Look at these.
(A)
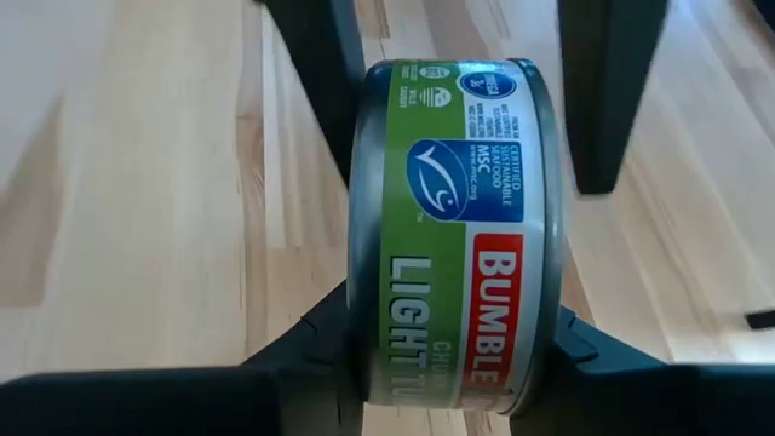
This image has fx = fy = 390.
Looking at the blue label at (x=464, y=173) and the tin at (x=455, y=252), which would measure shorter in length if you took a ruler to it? The blue label
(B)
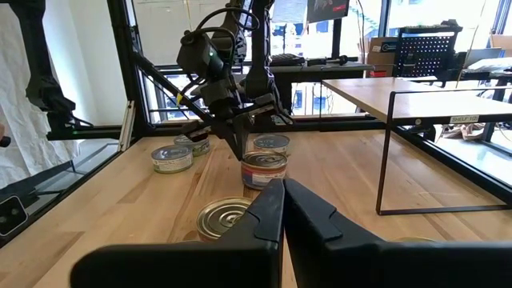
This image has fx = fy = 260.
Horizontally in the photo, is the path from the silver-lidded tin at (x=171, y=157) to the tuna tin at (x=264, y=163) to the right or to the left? Right
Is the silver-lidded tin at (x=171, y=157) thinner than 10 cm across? Yes
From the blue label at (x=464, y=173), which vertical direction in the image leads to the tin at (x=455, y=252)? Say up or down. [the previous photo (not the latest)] Down
